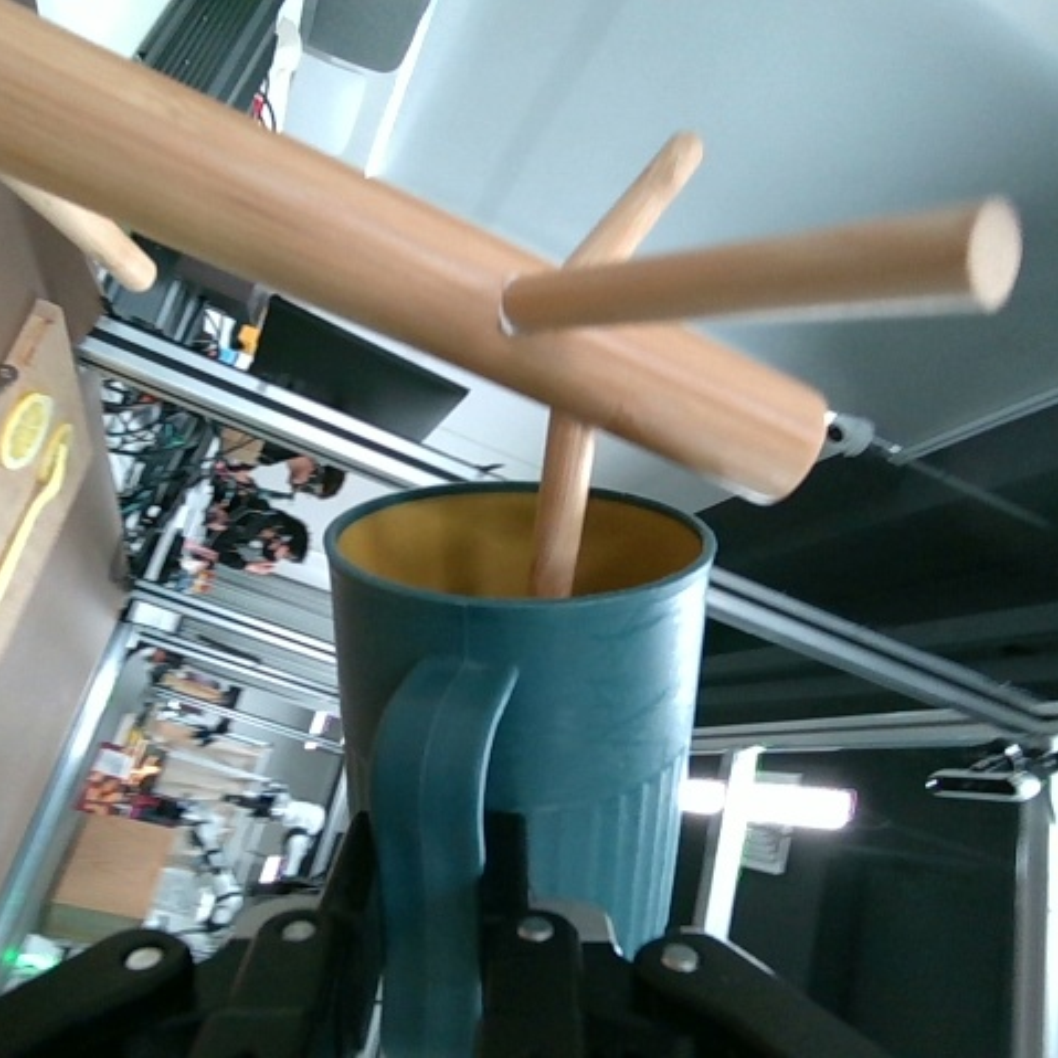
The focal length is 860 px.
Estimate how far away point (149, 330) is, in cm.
75.0
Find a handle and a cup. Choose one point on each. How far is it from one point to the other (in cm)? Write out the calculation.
Handle: pixel (447, 705), depth ≈ 13.2 cm
Cup: pixel (491, 699), depth ≈ 13.4 cm
Difference across the image ≈ 0.7 cm
Depth difference = 13.4 - 13.2 = 0.2 cm
Total distance = √(difference across the image² + depth difference²) = √(0.7² + 0.2²) = 0.7 cm
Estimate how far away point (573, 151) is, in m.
2.715
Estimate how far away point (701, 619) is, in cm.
16.2
